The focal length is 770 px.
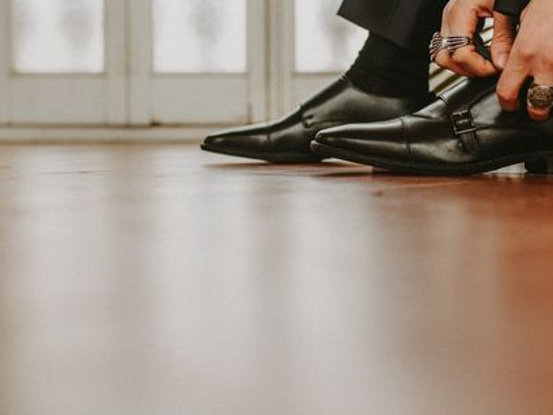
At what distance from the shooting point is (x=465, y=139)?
814 millimetres

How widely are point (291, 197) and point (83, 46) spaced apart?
256 centimetres

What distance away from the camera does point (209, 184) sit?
0.80 metres

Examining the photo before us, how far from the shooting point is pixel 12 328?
232mm

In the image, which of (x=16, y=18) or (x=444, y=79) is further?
(x=16, y=18)

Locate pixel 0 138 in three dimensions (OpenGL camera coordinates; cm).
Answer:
(-104, 26, -301)

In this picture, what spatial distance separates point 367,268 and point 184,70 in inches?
109

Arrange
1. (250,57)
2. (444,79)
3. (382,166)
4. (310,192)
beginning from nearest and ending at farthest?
(310,192)
(382,166)
(444,79)
(250,57)

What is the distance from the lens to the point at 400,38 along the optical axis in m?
0.99

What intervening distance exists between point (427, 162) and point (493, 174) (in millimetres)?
114

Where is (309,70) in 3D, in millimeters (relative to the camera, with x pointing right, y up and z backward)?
(125, 527, -2947)

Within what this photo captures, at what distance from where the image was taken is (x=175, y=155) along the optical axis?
5.11 feet

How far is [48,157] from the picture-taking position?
1.57 meters

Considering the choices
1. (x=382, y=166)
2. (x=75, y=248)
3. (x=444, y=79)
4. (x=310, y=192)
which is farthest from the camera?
(x=444, y=79)

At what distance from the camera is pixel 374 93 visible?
1044mm

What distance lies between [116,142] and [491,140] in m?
2.23

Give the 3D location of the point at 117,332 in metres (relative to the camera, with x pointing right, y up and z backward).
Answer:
(-0.04, -0.04, -0.23)

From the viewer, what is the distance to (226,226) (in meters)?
0.47

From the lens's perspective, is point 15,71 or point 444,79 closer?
point 444,79

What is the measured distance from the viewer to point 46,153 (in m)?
1.83

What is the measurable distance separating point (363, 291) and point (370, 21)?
78 cm

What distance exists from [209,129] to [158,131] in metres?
0.19

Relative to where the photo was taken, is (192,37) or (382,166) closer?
(382,166)
